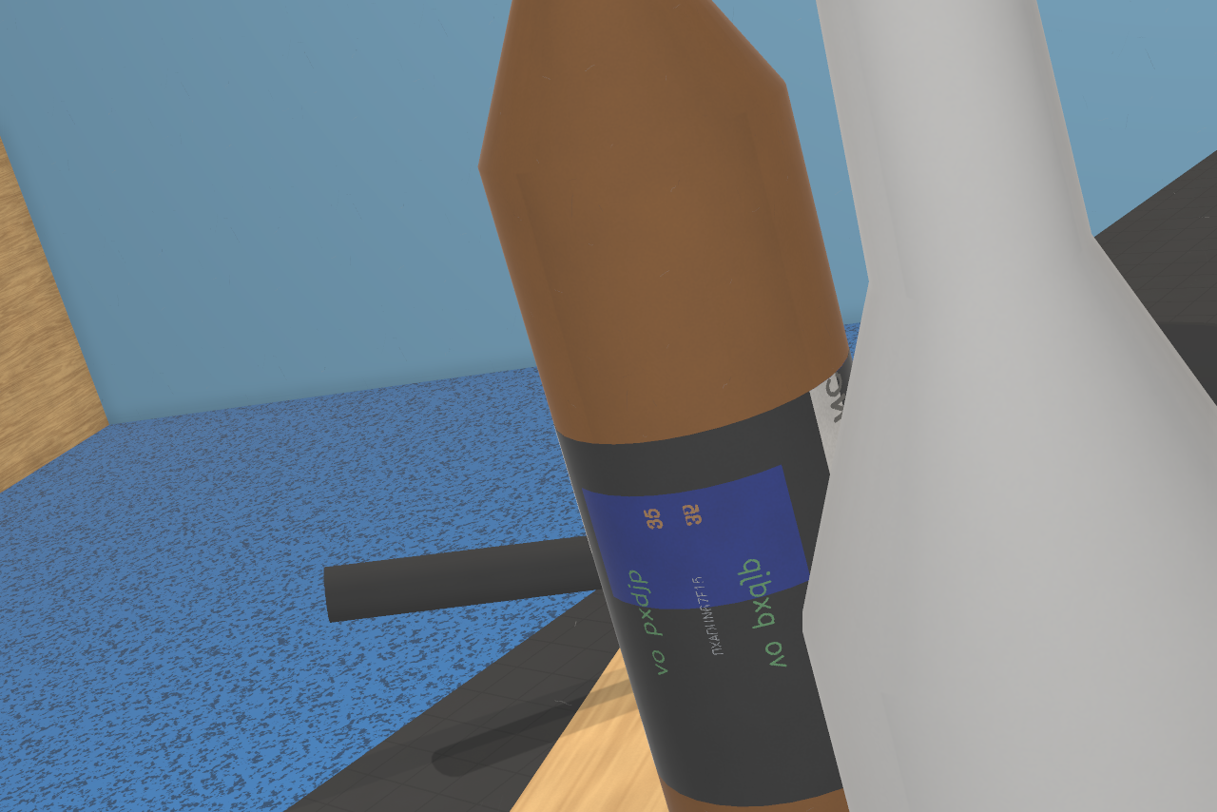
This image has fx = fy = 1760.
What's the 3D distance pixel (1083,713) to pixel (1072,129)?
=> 9.4 feet
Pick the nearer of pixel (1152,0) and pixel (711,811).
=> Pixel (711,811)
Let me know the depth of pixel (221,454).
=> 11.7 feet
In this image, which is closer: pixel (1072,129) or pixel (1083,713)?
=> Pixel (1083,713)
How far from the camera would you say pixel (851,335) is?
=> 10.4 feet
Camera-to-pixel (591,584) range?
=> 2.3 feet
